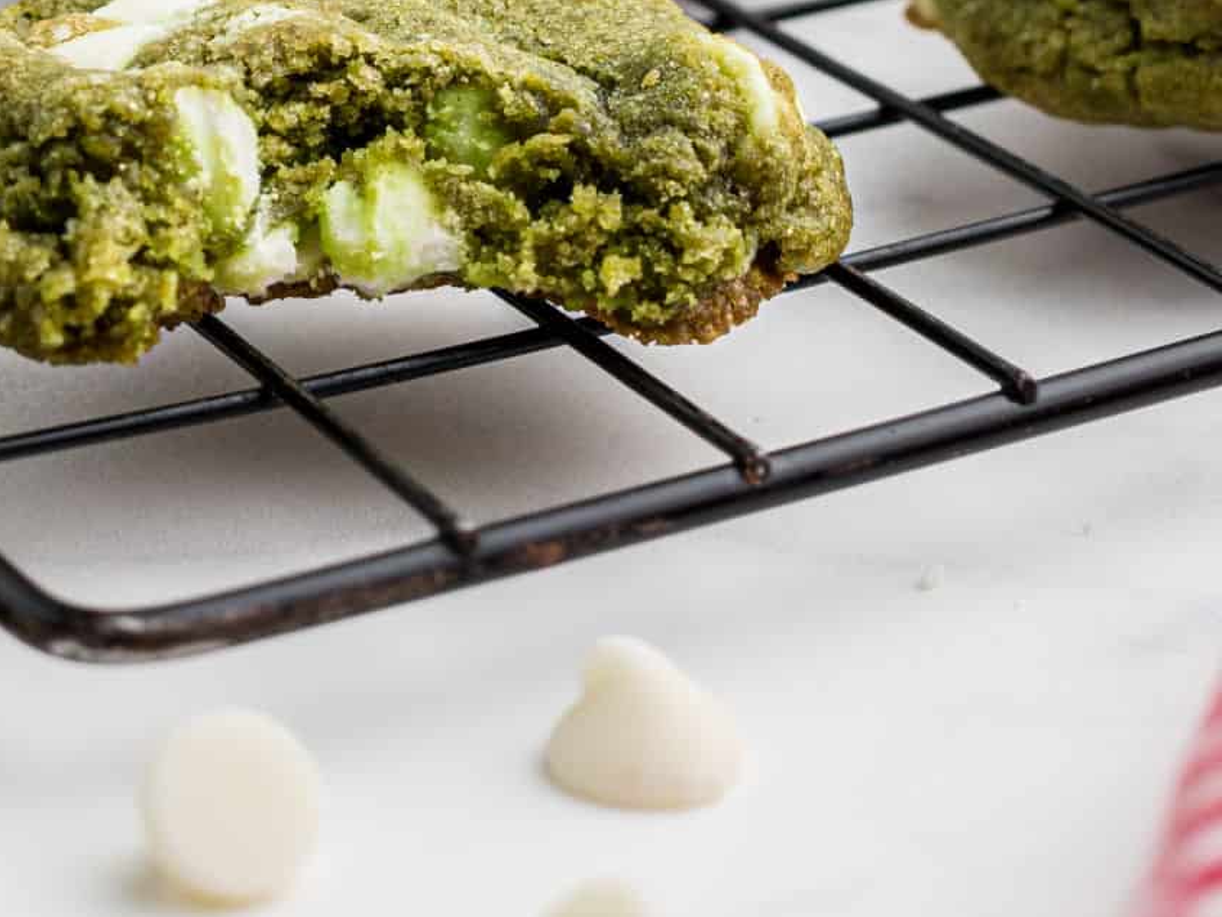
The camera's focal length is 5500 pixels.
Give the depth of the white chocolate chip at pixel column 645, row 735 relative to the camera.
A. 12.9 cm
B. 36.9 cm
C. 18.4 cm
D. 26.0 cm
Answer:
B
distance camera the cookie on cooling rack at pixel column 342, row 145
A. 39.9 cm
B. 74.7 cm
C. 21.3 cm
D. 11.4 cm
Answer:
A
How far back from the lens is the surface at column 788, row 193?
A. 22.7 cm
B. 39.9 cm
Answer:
B
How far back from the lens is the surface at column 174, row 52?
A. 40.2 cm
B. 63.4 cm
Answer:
A
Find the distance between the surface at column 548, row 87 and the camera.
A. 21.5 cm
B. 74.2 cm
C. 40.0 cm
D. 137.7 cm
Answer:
C
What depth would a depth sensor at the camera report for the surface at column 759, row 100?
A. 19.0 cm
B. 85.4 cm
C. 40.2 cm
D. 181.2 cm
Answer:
C
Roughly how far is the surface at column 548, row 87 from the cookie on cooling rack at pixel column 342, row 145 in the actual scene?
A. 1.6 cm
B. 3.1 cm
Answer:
A
